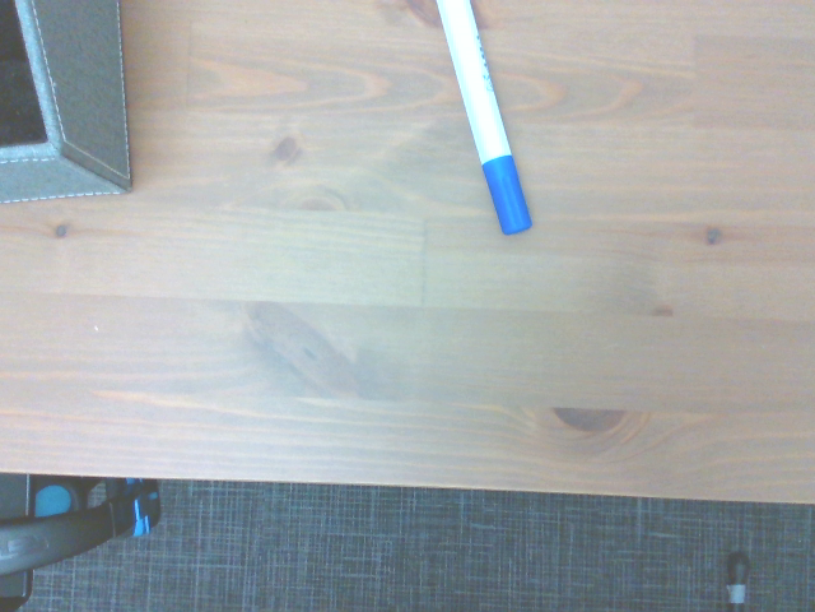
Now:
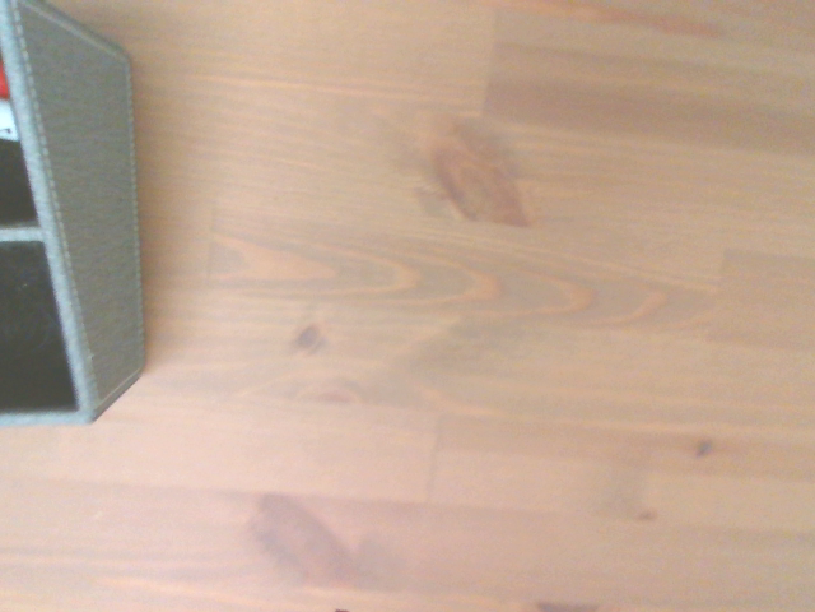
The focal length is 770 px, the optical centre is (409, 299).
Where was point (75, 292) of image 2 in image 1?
[42, 24]
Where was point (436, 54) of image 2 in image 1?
out of view
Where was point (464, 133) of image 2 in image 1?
out of view
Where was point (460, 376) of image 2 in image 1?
[439, 179]
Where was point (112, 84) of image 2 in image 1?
out of view
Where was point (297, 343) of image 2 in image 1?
[275, 155]
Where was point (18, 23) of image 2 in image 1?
out of view
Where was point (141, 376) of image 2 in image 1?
[129, 196]
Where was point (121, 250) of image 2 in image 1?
[101, 49]
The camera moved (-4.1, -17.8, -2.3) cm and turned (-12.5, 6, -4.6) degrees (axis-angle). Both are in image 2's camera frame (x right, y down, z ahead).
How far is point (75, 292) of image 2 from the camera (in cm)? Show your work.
Same point in image 1: (42, 24)
Lens distortion: small
Without the rotation = (42, 24) rotated by (12.5, -6, 4.6) degrees = (-80, -250)
Parallax in y = -250 − 292 = -542 px
Pixels from centre = -250 − 299 = -549 px
Depth = (focal length × move down − pixels from centre × move ahead) ÷ parallax = (770 × (-17.8) − (-549) × (-2.3)) ÷ (-542) = (-13706 − 1262.7) ÷ (-542) = -14968.7 ÷ (-542) = 27.6 cm
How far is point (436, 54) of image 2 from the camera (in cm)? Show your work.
Same point in image 1: out of view, so can't triangulate
Estimated depth ≈ 35.4 cm
